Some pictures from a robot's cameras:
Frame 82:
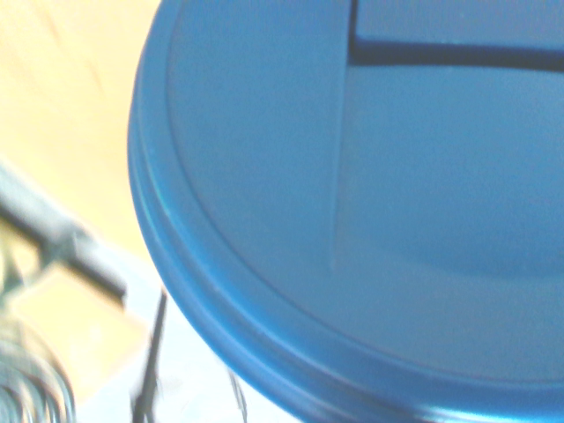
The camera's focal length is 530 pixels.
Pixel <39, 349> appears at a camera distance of 43.5 cm.
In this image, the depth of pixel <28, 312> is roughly 42.1 cm.
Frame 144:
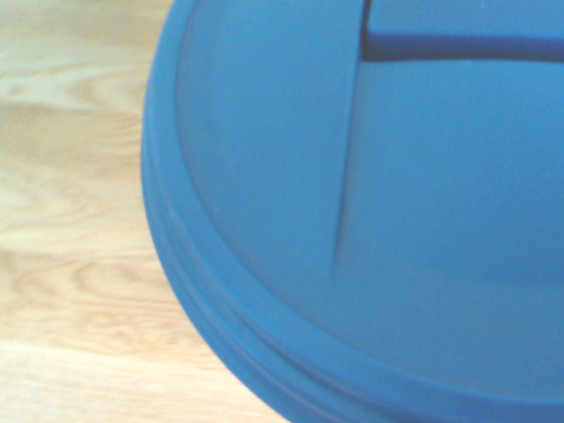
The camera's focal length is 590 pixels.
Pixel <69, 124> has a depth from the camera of 38.3 cm.
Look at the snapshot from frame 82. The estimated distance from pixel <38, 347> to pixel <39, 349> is 0.2 cm.
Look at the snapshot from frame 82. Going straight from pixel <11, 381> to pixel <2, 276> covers 9.9 cm.
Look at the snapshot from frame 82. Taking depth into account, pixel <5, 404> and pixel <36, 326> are 8.0 cm apart.
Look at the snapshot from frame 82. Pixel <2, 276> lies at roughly 40.5 cm from the camera.
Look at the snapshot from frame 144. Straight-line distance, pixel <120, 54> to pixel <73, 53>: 3.3 cm.
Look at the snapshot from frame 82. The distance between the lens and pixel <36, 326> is 42.7 cm.
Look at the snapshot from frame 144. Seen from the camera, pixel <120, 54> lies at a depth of 40.2 cm.
